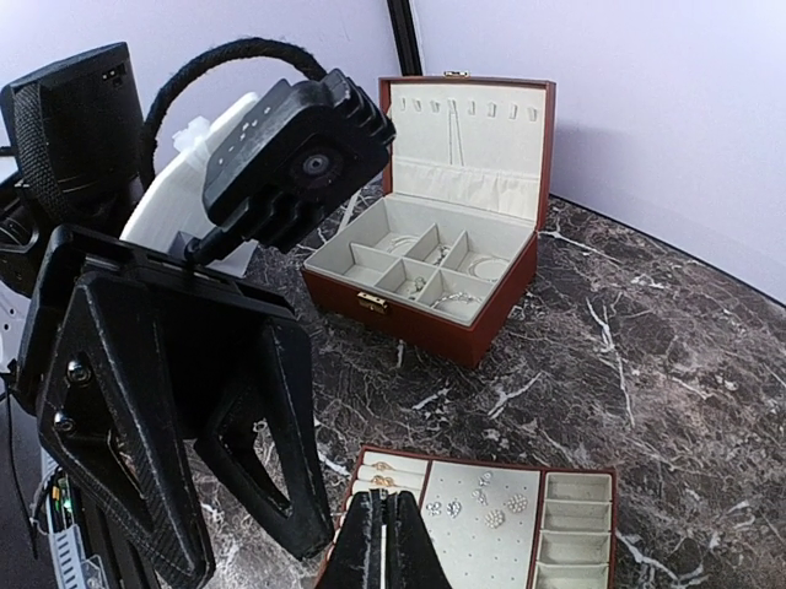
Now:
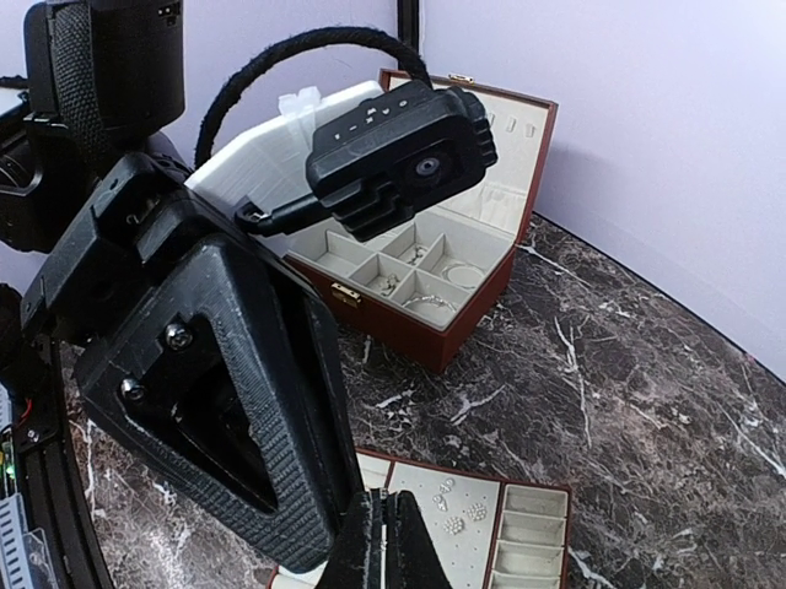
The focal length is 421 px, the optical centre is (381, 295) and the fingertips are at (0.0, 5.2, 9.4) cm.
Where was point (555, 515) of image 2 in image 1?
[600, 500]
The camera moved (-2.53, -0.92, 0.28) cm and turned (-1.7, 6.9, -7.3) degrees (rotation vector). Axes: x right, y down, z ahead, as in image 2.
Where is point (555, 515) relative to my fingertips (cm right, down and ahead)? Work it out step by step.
Match in image 1: (600, 500)
Lens distortion: too large to triangulate
Depth by eye ≈ 28.3 cm
Right of the camera ≈ 13.8 cm
Down from the camera ≈ 17.5 cm
From the fingertips = (right, down, depth) - fingertips = (13.8, 17.5, 28.3) - (0.0, 5.2, 9.4) = (13.8, 12.3, 18.9) cm
Would closing now pinch that exact spot? no
